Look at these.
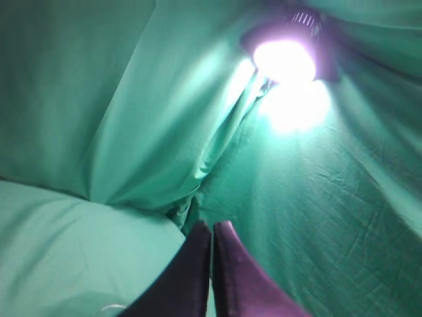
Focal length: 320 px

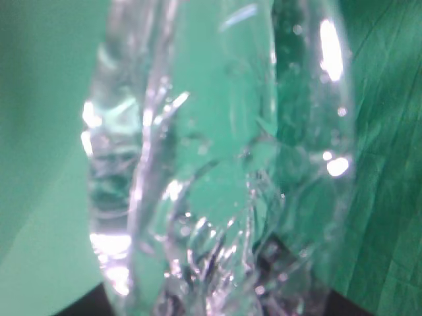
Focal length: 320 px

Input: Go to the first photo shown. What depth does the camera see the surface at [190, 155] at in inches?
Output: 38.2 inches
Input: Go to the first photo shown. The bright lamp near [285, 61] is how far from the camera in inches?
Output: 34.8 inches
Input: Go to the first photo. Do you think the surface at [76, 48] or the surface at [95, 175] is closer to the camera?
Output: The surface at [76, 48]
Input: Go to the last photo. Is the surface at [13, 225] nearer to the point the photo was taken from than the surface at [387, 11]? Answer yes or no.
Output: Yes
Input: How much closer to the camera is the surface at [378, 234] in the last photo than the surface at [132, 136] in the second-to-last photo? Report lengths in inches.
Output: 21.8 inches
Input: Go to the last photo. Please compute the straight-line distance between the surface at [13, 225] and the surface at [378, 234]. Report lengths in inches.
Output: 12.5 inches
